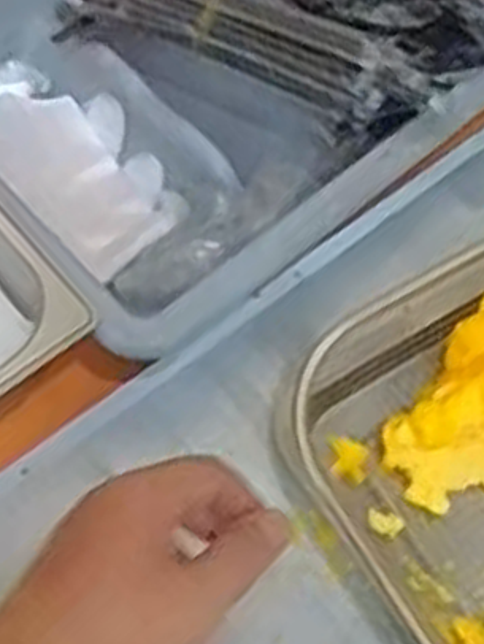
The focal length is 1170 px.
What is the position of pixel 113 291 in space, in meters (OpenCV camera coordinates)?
(-0.077, -0.019, 0.706)

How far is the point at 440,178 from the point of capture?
77.5 cm

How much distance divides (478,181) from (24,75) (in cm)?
31.3

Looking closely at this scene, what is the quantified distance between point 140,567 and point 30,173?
37.2 cm

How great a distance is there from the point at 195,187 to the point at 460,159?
19.2cm

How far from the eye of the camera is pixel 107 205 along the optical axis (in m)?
0.743

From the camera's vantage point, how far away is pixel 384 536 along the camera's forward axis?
642 mm

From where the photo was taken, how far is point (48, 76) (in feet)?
2.547

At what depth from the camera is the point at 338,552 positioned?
0.651m

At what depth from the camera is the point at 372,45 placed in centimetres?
70.8

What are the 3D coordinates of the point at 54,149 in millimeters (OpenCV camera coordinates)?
(-123, -113, 761)

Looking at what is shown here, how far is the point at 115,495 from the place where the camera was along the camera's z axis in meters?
0.478

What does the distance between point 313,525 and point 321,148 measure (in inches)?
8.98

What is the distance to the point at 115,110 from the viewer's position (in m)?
0.760

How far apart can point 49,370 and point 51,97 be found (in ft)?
0.636

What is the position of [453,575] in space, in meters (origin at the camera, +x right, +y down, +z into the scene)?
(0.115, 0.136, 0.647)

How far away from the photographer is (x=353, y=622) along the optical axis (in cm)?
63.6
